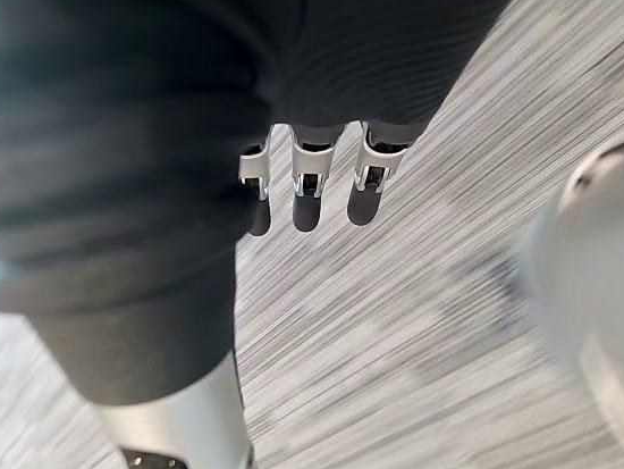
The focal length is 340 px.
Between the spot at pixel (194,360) and the spot at pixel (450,164), which is nearer the lens?
Answer: The spot at pixel (194,360).
The spot at pixel (277,398) to the spot at pixel (522,307), how far? A rough figure will do.
Answer: 49 cm.
Compare the spot at pixel (277,398) with the spot at pixel (259,102): which one is closer to the camera?
Answer: The spot at pixel (259,102).
What's the straight distance from the spot at pixel (194,360) over to the spot at pixel (332,231)? A rough figure will do.
Answer: 60 cm.
